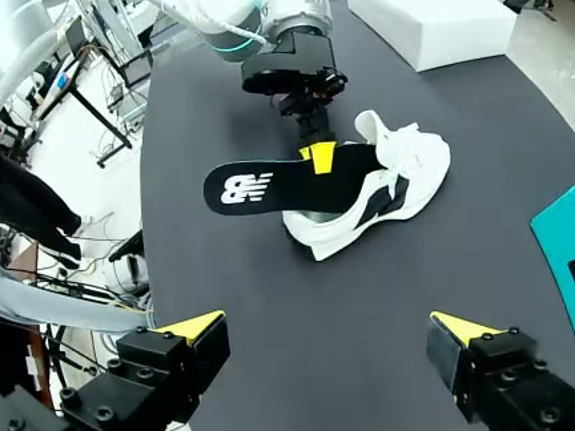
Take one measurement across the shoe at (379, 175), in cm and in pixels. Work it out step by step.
Real size ≈ 25.0 cm
Edges: (315, 259), (417, 128)
Size in the image = √((417 - 315)² + (259 - 128)²) = 166 px
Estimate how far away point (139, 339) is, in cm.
6.7
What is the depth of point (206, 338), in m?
0.087
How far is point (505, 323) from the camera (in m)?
0.351
